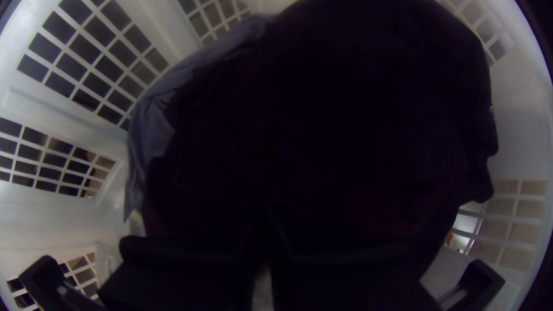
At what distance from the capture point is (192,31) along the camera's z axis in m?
0.185

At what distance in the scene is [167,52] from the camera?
18.2 centimetres

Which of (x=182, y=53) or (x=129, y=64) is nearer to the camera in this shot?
(x=129, y=64)

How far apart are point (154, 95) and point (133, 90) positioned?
0.027 meters

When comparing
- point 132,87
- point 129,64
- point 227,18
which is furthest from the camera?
point 227,18

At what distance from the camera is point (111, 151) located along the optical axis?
0.206 meters

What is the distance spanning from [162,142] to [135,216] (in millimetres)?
114

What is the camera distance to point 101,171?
211 mm

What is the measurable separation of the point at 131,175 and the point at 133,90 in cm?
11.7

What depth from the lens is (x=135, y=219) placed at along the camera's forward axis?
0.732 feet

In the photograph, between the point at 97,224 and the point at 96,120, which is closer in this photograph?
the point at 96,120

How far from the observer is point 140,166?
0.223m

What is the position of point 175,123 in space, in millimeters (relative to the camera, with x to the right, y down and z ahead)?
(-79, -32, 166)

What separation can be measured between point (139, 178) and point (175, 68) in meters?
0.149

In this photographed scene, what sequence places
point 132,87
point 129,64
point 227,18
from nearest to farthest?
point 129,64
point 132,87
point 227,18

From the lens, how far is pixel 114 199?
9.57 inches

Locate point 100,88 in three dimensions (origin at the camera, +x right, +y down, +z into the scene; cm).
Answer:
(-16.7, -7.3, 14.4)

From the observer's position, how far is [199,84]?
0.172 metres

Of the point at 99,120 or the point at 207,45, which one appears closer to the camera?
the point at 99,120

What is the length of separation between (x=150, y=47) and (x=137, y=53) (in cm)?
1.5

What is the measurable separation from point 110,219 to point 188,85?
245 millimetres

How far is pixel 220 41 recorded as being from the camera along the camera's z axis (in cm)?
20.7

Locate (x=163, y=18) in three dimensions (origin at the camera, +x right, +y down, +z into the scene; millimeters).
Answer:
(-100, -143, 145)
